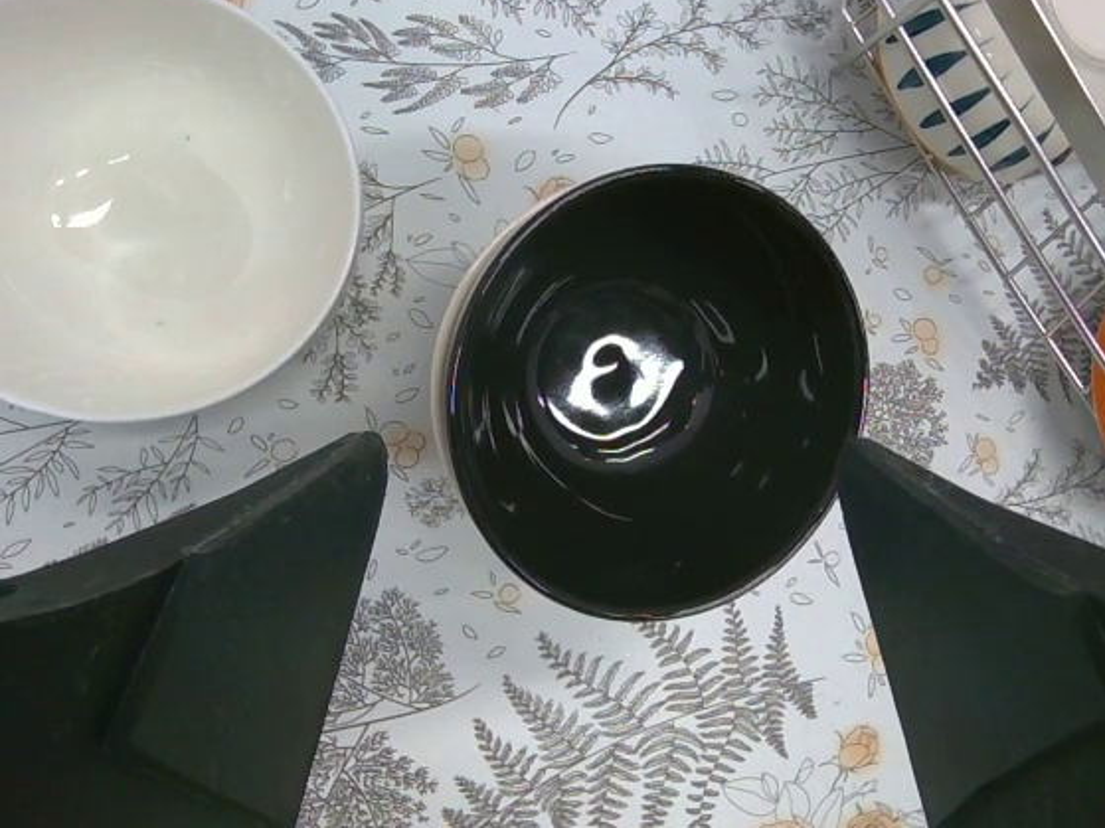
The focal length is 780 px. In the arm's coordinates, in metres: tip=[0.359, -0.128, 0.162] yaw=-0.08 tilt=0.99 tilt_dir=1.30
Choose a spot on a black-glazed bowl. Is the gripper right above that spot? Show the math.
Black-glazed bowl: pixel (647, 378)
Going straight down, the gripper lands at: (543, 445)
Gap right in the picture ≈ 0.033 m
Gap up in the picture ≈ 0.021 m
Picture right, in the arm's axes = (cos(yaw), sin(yaw)) = (cos(-0.08), sin(-0.08)) = (0.997, -0.080)
Picture up, in the arm's axes = (-sin(yaw), cos(yaw)) = (0.080, 0.997)
Move = gap right × picture right + gap up × picture up = 0.033 × (0.997, -0.080) + 0.021 × (0.080, 0.997) = (0.035, 0.018) m
Goal = tip + move = (0.359, -0.128) + (0.035, 0.018) = (0.394, -0.110) m
Length of the move = √(0.035² + 0.018²) = 0.039 m
Lined up (within 0.02 m)? 0.039 ≥ 0.02, so no
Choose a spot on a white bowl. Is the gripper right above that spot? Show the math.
White bowl: pixel (182, 200)
Going straight down, the gripper lands at: (543, 445)
Gap right in the picture ≈ -0.107 m
Gap up in the picture ≈ 0.077 m
Picture right, in the arm's axes = (cos(yaw), sin(yaw)) = (cos(-0.08), sin(-0.08)) = (0.997, -0.080)
Picture up, in the arm's axes = (-sin(yaw), cos(yaw)) = (0.080, 0.997)
Move = gap right × picture right + gap up × picture up = -0.107 × (0.997, -0.080) + 0.077 × (0.080, 0.997) = (-0.101, 0.085) m
Goal = tip + move = (0.359, -0.128) + (-0.101, 0.085) = (0.258, -0.043) m
Length of the move = √((-0.101)² + 0.085²) = 0.132 m
Lined up (within 0.02 m)? 0.132 ≥ 0.02, so no
